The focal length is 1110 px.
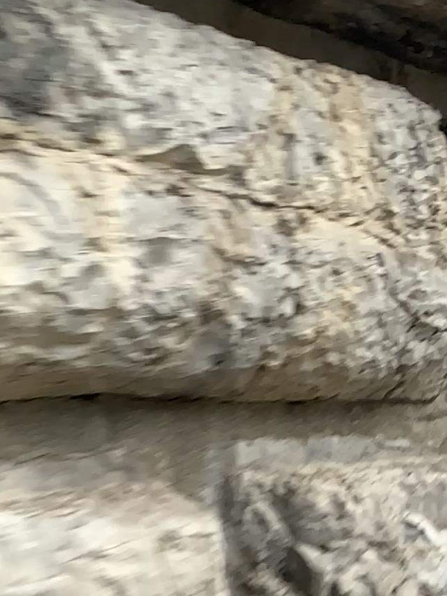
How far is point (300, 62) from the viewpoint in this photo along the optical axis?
3.41ft

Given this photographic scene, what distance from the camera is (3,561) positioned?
2.36 feet

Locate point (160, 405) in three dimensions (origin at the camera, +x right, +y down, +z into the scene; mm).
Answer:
(-57, 96, 990)

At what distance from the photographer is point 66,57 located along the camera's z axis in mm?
837

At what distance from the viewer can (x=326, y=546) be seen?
968 mm

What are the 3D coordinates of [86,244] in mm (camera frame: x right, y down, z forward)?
(-99, -38, 823)

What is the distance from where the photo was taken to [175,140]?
0.91 metres

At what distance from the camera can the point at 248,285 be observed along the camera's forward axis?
0.93 m

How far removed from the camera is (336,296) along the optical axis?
102 centimetres

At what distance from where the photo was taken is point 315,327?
101cm

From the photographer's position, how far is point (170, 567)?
2.71 ft
